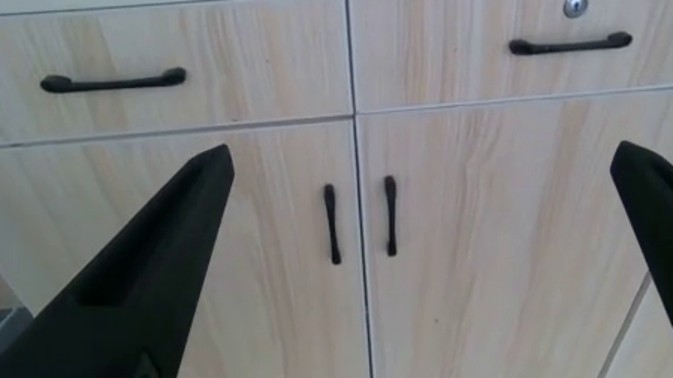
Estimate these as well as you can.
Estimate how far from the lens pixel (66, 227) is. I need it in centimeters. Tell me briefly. About 59.6 cm.
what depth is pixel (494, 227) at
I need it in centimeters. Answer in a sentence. That's 64.3 cm.
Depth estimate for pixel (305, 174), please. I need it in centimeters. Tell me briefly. Estimated at 56.1 cm.
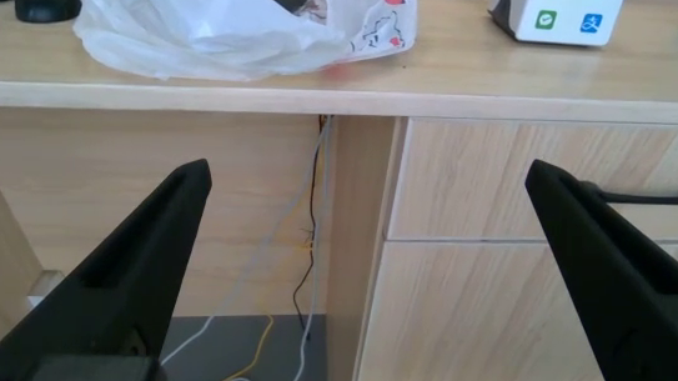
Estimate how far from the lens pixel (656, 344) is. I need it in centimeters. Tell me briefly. About 7.5 cm.
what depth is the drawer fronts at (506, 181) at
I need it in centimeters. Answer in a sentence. That's 36.6 cm.
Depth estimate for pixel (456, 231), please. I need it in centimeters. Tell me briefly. Estimated at 40.8 cm.
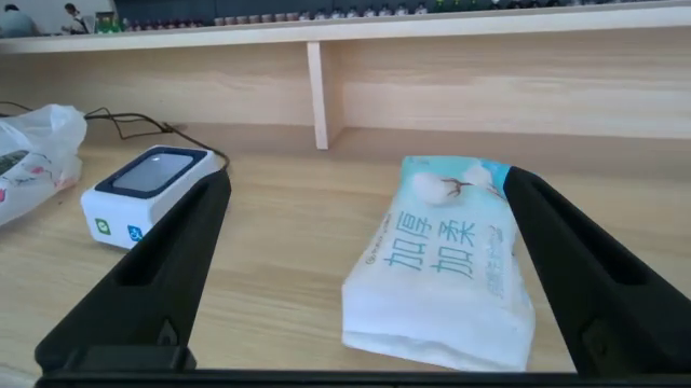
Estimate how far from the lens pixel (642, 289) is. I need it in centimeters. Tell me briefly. About 7.2 cm.
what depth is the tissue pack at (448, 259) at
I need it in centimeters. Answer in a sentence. That's 21.8 cm.
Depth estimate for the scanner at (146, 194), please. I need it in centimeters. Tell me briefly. Estimated at 32.2 cm.
